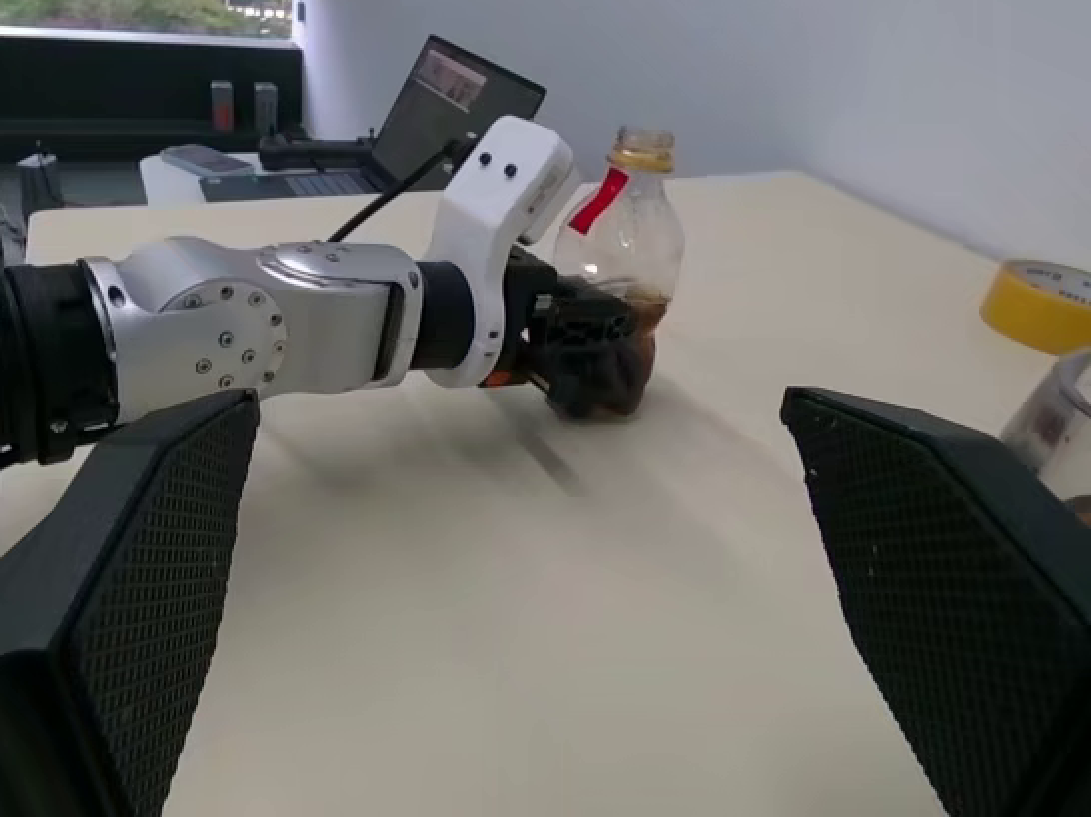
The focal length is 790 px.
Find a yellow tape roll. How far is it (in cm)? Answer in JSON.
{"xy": [1036, 302], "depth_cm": 55.1}
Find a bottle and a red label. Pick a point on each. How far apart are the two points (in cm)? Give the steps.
Bottle: at (622, 242), depth: about 38.9 cm
Red label: at (618, 178), depth: about 39.0 cm
Offset in the image plane: about 3.2 cm
Depth offset = 39.0 - 38.9 = 0.1 cm
Total distance = sqrt(offset in the image plane^2 + depth offset^2) = sqrt(3.2^2 + 0.1^2) = 3.2 cm
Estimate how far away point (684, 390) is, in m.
0.446
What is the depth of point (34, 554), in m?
0.064
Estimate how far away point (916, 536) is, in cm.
7.6
